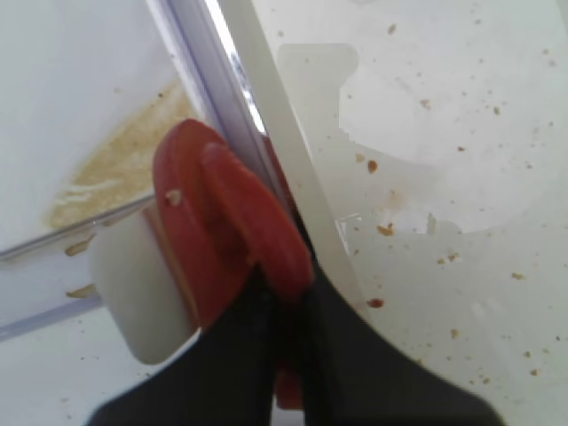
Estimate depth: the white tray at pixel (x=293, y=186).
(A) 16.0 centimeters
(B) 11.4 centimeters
A
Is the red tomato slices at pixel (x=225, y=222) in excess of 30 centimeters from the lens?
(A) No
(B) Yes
A
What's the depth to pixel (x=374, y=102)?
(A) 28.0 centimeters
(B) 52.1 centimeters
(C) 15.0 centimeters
C
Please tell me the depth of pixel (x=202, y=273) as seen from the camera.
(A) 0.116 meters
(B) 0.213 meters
A
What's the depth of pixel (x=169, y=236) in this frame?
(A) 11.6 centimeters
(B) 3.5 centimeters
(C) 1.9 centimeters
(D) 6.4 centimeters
A
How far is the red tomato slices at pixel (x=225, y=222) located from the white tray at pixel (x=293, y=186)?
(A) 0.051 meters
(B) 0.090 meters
A
